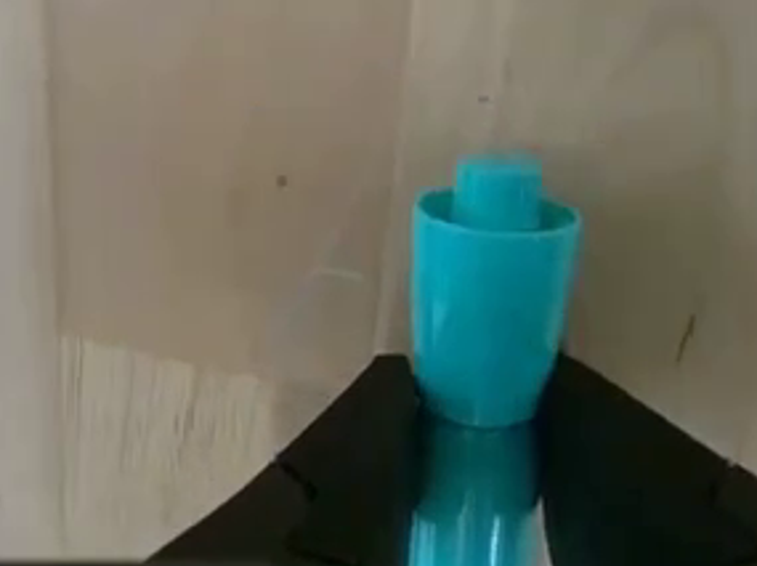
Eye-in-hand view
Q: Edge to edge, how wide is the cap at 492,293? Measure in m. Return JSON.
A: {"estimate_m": 0.016}
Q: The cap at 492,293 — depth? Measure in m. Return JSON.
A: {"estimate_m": 0.082}
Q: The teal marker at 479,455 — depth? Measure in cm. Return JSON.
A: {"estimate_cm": 8.7}
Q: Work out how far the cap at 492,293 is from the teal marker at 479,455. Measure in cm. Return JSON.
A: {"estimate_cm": 1.7}
